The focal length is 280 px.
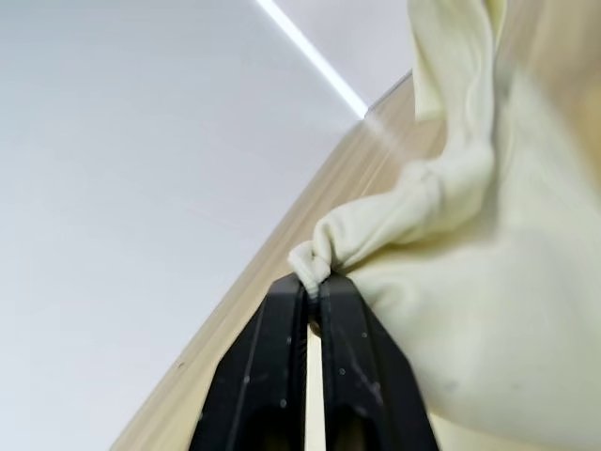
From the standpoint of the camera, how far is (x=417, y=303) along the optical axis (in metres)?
0.091

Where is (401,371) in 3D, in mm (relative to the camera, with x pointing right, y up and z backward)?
(20, -27, -59)

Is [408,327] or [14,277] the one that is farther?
[14,277]

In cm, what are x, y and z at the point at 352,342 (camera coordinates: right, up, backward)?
(1.0, -2.2, -6.2)

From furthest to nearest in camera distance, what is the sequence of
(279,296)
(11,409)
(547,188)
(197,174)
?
(197,174) > (11,409) > (547,188) > (279,296)

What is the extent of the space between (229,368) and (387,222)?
0.218 ft

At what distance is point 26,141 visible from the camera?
46.8 cm

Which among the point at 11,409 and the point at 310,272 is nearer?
the point at 310,272

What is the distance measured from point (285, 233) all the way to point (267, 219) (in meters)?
0.083

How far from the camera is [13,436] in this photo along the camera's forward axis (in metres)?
0.416

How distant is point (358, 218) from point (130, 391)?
23.26 inches

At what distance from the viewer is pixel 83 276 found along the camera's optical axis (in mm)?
488

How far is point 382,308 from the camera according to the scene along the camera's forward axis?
0.089m

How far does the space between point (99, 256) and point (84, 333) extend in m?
0.130

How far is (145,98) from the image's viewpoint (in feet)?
1.895

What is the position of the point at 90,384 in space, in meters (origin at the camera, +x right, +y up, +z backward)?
(-0.361, -0.239, -0.477)

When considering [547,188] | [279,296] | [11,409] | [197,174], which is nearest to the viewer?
[279,296]

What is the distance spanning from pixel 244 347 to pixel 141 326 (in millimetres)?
558

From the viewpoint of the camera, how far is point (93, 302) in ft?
1.614

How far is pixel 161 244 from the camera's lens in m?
0.557

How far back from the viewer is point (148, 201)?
21.85 inches

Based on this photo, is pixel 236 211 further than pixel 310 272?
Yes

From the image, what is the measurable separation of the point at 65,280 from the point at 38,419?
218mm
